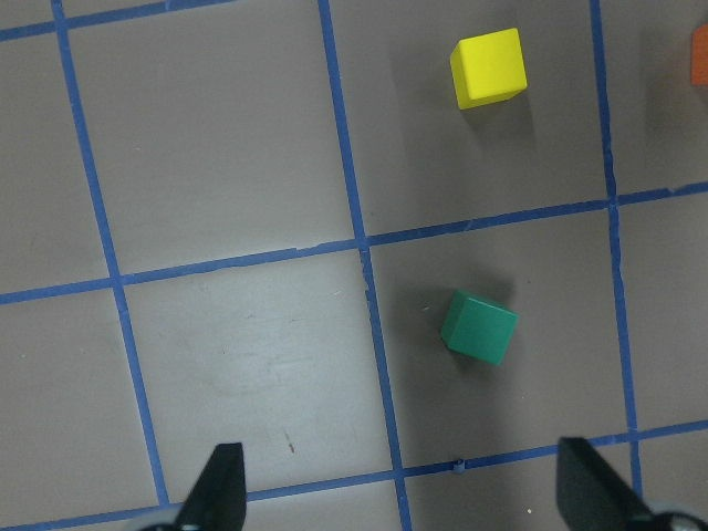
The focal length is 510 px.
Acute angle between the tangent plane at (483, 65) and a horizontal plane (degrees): 1
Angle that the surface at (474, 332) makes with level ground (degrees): 1
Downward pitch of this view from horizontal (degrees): 83
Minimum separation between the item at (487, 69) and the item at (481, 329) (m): 0.159
